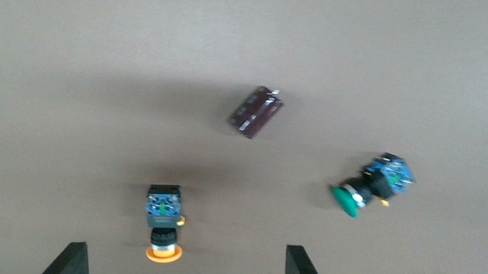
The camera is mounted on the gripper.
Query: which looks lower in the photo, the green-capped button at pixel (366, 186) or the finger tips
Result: The finger tips.
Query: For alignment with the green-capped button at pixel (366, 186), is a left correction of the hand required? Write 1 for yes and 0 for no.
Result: 0
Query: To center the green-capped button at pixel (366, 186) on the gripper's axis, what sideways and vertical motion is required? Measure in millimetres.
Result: Right by 179 millimetres, down by 25 millimetres.
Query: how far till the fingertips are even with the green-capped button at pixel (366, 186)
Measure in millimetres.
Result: 194 millimetres.
